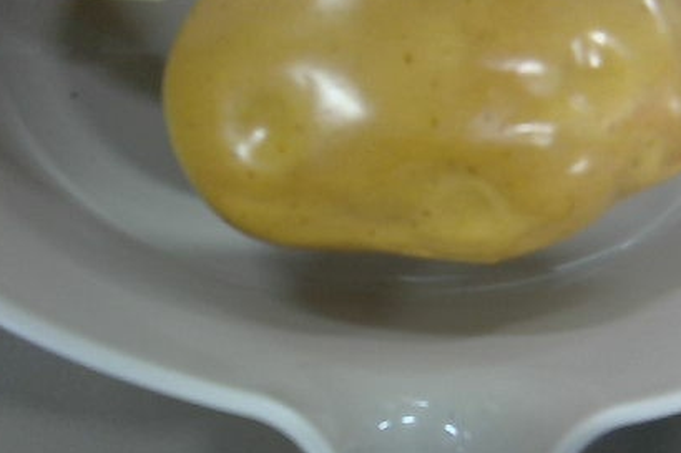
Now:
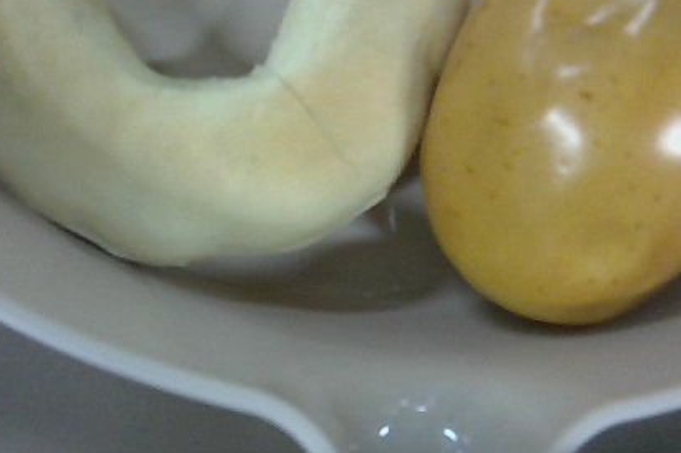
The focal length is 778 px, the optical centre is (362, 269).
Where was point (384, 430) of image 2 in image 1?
[383, 425]
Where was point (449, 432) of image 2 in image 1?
[450, 427]
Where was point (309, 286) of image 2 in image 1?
[307, 276]
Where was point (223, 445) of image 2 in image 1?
[219, 433]
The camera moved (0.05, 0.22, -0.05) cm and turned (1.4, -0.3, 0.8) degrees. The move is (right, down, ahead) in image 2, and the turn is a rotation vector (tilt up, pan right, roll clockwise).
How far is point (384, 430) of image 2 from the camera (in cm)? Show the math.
In image 1: (383, 425)
Lens distortion: small
Without the rotation = (383, 425) rotated by (-1.4, 0.3, -0.8) degrees = (390, 445)
Disparity in y = 445 - 430 = 15 px
Pixels from centre = 445 - 269 = 176 px
Depth = (focal length * move down - pixels from centre * move ahead) / disparity = (778 * 0.22 - 176 * (-0.05)) / 15 = (171.16 - (-8.8)) / 15 = 179.96 / 15 = 12.0 cm
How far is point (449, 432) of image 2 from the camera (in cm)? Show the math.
In image 1: (450, 427)
Lens distortion: small
Without the rotation = (450, 427) rotated by (-1.4, 0.3, -0.8) degrees = (457, 446)
Disparity in y = 446 - 432 = 14 px
Pixels from centre = 446 - 269 = 177 px
Depth = (focal length * move down - pixels from centre * move ahead) / disparity = (778 * 0.22 - 177 * (-0.05)) / 14 = (171.16 - (-8.85)) / 14 = 180.01 / 14 = 12.9 cm
